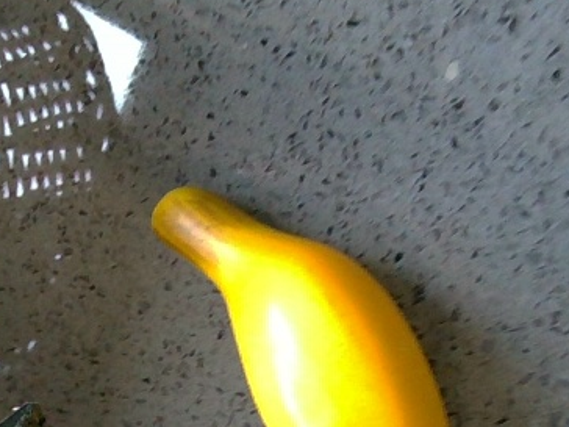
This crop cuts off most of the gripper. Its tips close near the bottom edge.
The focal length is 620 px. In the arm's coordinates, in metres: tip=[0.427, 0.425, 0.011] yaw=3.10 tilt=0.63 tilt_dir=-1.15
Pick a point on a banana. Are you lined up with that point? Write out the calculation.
Banana: at (335, 363)
Spot straight below the gripper: (328, 404)
Gap right in the picture ≈ 0.001 m
Gap up in the picture ≈ 0.008 m
Picture right, in the arm's axes = (cos(yaw), sin(yaw)) = (cos(3.10), sin(3.10)) = (-0.999, 0.042)
Picture up, in the arm's axes = (-sin(yaw), cos(yaw)) = (-0.042, -0.999)
Move = gap right * picture right + gap up * picture up = 0.001 * (-0.999, 0.042) + 0.008 * (-0.042, -0.999) = (-0.001, -0.008) m
New position = tip + move = (0.427, 0.425) + (-0.001, -0.008) = (0.426, 0.417) m
Length of the move = sqrt((-0.001)^2 + (-0.008)^2) = 0.008 m
Lined up (within 0.02 m)? 0.008 < 0.02, so yes
